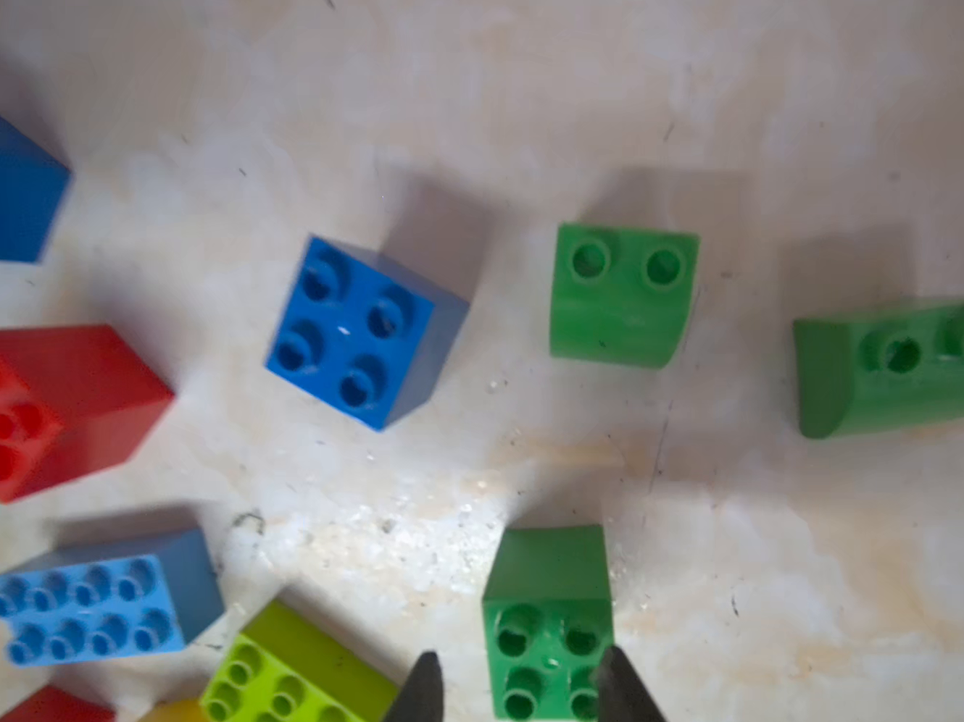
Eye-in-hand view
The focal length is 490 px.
<question>To tow the dark green lego brick at <909, 364> toward the nearer side edge of the picture, do you pull it left?</question>
<answer>no</answer>
<question>Which direction should a lid resting on the blue brick at <368, 328> be shifted in the image to cover the dark green lego brick at <909, 364> instead, right or left?</question>
<answer>right</answer>
